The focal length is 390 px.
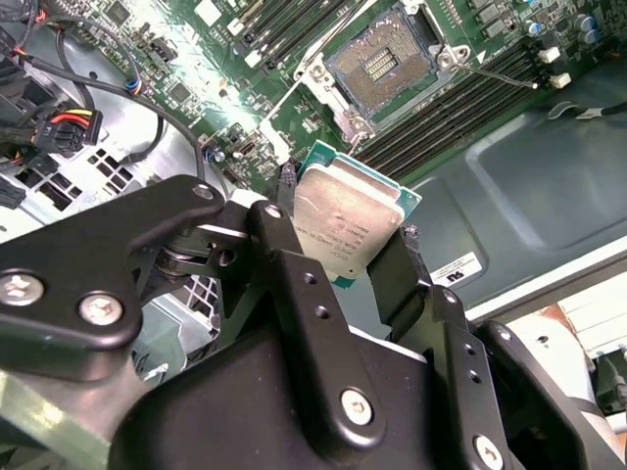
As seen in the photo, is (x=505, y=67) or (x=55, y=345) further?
(x=505, y=67)

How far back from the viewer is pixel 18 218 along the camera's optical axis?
9.45 inches

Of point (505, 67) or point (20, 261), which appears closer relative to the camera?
point (20, 261)

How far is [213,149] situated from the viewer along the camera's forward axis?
29.8 centimetres

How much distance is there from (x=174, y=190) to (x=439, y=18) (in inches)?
8.77

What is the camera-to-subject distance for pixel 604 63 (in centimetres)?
25.5

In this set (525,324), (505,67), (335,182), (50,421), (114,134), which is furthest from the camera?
(525,324)

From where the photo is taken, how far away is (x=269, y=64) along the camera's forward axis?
249 millimetres

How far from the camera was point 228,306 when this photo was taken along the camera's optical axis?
0.108 m

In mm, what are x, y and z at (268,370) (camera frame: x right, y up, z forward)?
(-8, -25, 70)

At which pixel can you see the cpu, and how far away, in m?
[348, 220], 0.149 m

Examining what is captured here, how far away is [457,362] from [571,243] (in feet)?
0.456

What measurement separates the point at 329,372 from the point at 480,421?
33 mm

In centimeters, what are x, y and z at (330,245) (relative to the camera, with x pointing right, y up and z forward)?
(0.7, -0.5, 15.5)

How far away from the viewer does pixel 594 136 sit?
227 millimetres

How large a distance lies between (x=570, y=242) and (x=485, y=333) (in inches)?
4.31

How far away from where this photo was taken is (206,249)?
10.6 centimetres

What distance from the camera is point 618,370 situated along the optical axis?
0.438m
